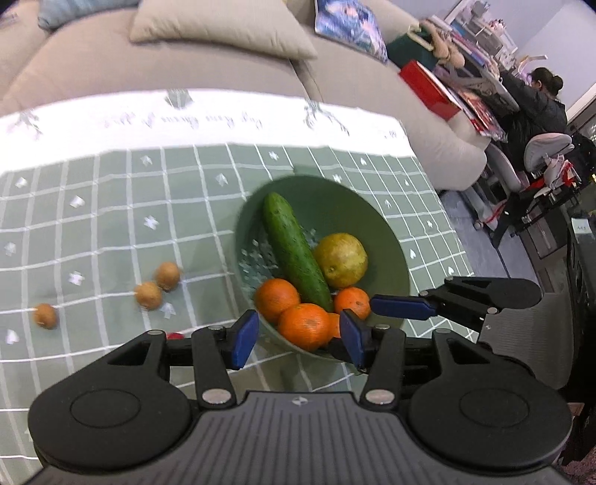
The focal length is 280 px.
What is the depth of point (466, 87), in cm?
111.5
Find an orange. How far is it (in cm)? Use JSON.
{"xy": [305, 322], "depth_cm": 22.5}
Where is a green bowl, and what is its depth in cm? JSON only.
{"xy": [326, 207], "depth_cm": 32.5}
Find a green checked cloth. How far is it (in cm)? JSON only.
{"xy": [114, 185], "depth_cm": 27.5}
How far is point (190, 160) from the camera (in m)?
0.34
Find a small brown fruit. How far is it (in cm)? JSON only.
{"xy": [148, 293], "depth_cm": 22.7}
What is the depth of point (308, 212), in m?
0.33
